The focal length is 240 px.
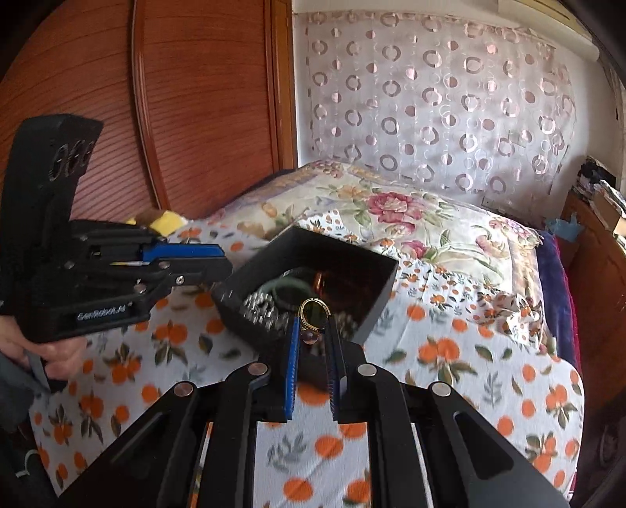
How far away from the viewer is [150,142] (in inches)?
24.99

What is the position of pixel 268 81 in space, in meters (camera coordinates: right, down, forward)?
(-0.220, -0.934, 0.960)

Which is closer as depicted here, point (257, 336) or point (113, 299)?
point (113, 299)

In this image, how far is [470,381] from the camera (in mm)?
168

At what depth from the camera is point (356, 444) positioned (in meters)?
0.14

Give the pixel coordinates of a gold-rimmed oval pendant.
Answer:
[313,315]

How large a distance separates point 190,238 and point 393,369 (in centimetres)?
36.2

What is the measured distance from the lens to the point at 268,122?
110.8 centimetres

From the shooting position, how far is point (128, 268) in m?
0.10

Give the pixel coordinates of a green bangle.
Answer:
(292, 289)

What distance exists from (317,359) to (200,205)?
38.97 inches

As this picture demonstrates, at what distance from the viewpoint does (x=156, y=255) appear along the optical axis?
0.14 m

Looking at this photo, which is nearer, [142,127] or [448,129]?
[142,127]

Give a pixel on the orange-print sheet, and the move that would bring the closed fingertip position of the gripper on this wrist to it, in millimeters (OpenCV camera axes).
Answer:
(470,352), offset (158, 52, 63)

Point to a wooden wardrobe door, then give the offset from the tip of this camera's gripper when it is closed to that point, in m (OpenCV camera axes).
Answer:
[196,98], offset (-0.460, -0.696, 0.581)

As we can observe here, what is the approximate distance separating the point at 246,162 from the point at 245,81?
0.42 m

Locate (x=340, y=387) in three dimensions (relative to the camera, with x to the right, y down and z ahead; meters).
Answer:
(0.010, 0.041, 0.073)

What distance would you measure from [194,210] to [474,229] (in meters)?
1.20

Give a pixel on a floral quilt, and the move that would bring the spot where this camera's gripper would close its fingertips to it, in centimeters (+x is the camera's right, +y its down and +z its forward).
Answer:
(391, 207), offset (34.9, -28.2, 86.5)

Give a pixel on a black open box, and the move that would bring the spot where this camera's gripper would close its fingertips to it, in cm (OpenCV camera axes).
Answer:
(344, 250), offset (3.3, -5.0, 11.9)

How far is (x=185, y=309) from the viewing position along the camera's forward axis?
0.830 feet

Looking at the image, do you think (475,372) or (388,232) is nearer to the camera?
(475,372)

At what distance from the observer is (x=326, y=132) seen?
195.7 cm
